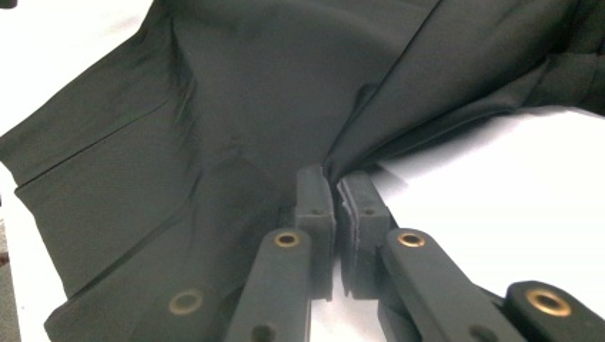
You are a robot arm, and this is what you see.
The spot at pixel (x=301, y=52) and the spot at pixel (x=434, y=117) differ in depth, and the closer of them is the spot at pixel (x=434, y=117).
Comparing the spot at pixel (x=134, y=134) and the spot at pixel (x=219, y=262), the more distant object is the spot at pixel (x=134, y=134).
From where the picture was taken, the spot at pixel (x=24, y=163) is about 180 mm away.
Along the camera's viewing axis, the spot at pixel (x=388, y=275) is 69 mm out.
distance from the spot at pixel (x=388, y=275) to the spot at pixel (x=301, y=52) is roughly 129 mm
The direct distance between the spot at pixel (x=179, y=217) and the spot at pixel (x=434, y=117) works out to 105 mm.
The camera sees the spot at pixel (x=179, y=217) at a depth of 127 mm.
